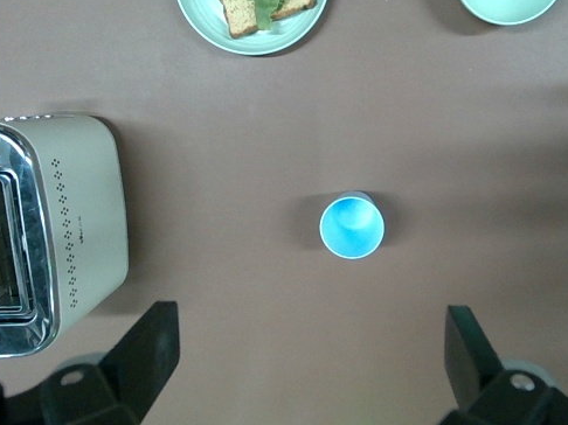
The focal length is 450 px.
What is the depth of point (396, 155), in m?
0.613
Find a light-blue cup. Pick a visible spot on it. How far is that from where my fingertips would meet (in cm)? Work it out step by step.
Where the fingertips would meet: at (313, 330), depth: about 16.4 cm
Light-blue cup: at (352, 223), depth: about 61.6 cm
Ahead = object depth - fingertip depth = 61.6 - 16.4 = 45.2 cm
Right of the fingertips: about 2.5 cm
Down from the fingertips: about 2.5 cm
Straight-line distance = sqrt(ahead^2 + right^2 + down^2) = sqrt(45.2^2 + 2.5^2 + 2.5^2) = 45.3 cm
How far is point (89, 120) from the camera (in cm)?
57.9
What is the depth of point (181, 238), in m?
0.637
